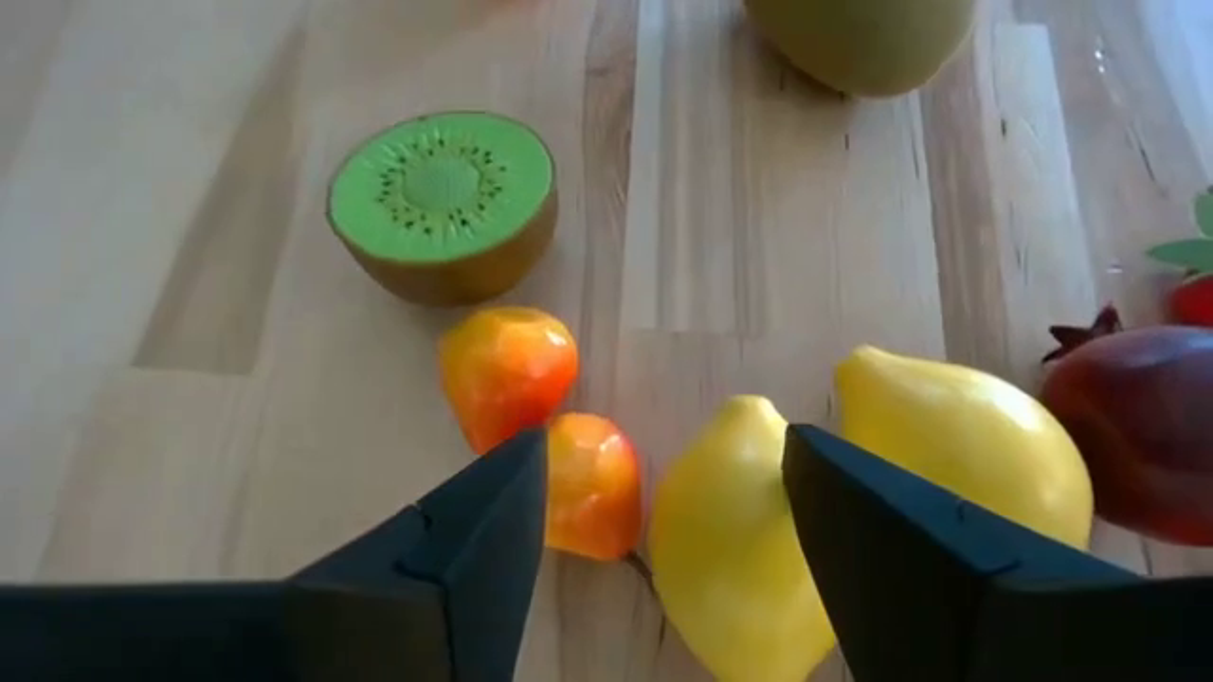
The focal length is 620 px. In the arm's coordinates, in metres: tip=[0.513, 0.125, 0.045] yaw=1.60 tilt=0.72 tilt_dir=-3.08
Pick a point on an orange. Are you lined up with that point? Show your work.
Orange: at (592, 482)
Going straight down, the gripper lands at: (673, 461)
Gap right in the picture ≈ -0.016 m
Gap up in the picture ≈ -0.004 m
Picture right, in the arm's axes = (cos(yaw), sin(yaw)) = (cos(1.60), sin(1.60)) = (-0.029, 1.000)
Picture up, in the arm's axes = (-sin(yaw), cos(yaw)) = (-1.000, -0.029)
Move = gap right * picture right + gap up * picture up = -0.016 * (-0.029, 1.000) + (-0.004) * (-1.000, -0.029) = (0.004, -0.016) m
Target = tip + move = (0.513, 0.125) + (0.004, -0.016) = (0.517, 0.109) m
Length of the move = sqrt(0.004^2 + (-0.016)^2) = 0.016 m
Lined up (within 0.02 m)? 0.016 < 0.02, so yes
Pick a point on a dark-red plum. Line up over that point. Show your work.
Dark-red plum: at (1147, 427)
Going straight down, the gripper lands at: (673, 461)
Gap right in the picture ≈ 0.096 m
Gap up in the picture ≈ 0.005 m
Picture right, in the arm's axes = (cos(yaw), sin(yaw)) = (cos(1.60), sin(1.60)) = (-0.029, 1.000)
Picture up, in the arm's axes = (-sin(yaw), cos(yaw)) = (-1.000, -0.029)
Move = gap right * picture right + gap up * picture up = 0.096 * (-0.029, 1.000) + 0.005 * (-1.000, -0.029) = (-0.008, 0.096) m
Target = tip + move = (0.513, 0.125) + (-0.008, 0.096) = (0.505, 0.221) m
Length of the move = sqrt((-0.008)^2 + 0.096^2) = 0.096 m
Lined up to begin with (within 0.02 m)? 0.096 >= 0.02, so no
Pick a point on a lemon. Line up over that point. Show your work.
Lemon: at (730, 540)
Going straight down, the gripper lands at: (673, 461)
Gap right in the picture ≈ 0.011 m
Gap up in the picture ≈ -0.016 m
Picture right, in the arm's axes = (cos(yaw), sin(yaw)) = (cos(1.60), sin(1.60)) = (-0.029, 1.000)
Picture up, in the arm's axes = (-sin(yaw), cos(yaw)) = (-1.000, -0.029)
Move = gap right * picture right + gap up * picture up = 0.011 * (-0.029, 1.000) + (-0.016) * (-1.000, -0.029) = (0.016, 0.011) m
Target = tip + move = (0.513, 0.125) + (0.016, 0.011) = (0.529, 0.136) m
Length of the move = sqrt(0.016^2 + 0.011^2) = 0.019 m
Lined up to begin with (within 0.02 m)? 0.019 < 0.02, so yes
